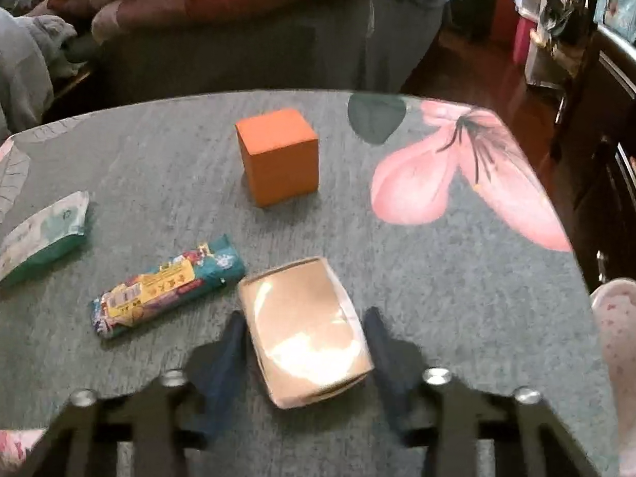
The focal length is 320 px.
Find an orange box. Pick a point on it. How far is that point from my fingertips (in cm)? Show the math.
Where the fingertips would meet: at (309, 323), depth ≈ 12.9 cm
Orange box: at (278, 145), depth ≈ 14.3 cm
Ahead = object depth - fingertip depth = 14.3 - 12.9 = 1.4 cm
Right of the fingertips ≈ -1.5 cm
Down from the fingertips ≈ -7.9 cm
Distance = √(ahead² + right² + down²) = √(1.4² + (-1.5)² + (-7.9)²) = 8.2 cm
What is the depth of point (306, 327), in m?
0.11
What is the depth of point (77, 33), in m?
0.52
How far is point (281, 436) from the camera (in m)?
0.10
